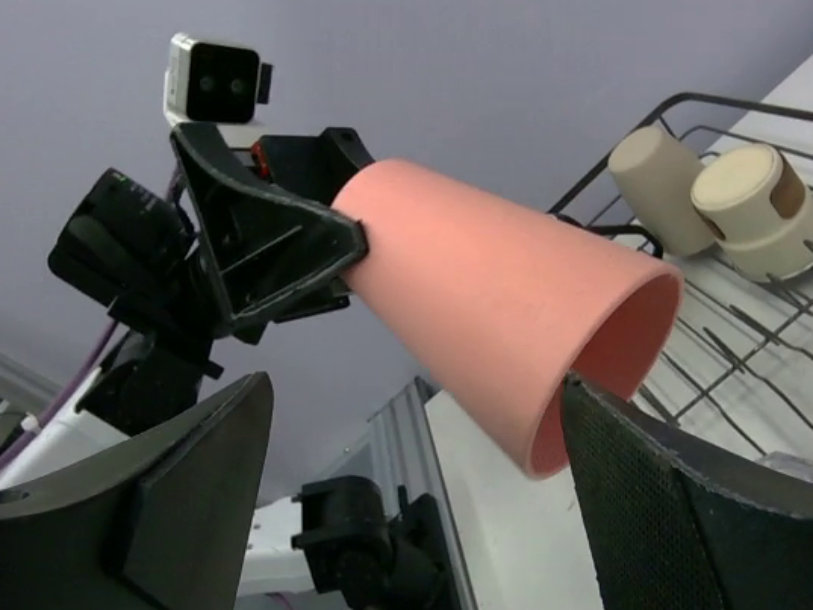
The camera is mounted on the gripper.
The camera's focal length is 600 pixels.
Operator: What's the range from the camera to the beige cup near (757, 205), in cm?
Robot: 41.3 centimeters
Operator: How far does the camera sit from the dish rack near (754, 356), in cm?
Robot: 45.8 centimeters
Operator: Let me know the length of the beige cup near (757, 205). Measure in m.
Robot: 0.105 meters
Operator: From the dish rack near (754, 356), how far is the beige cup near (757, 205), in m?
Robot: 0.121 meters
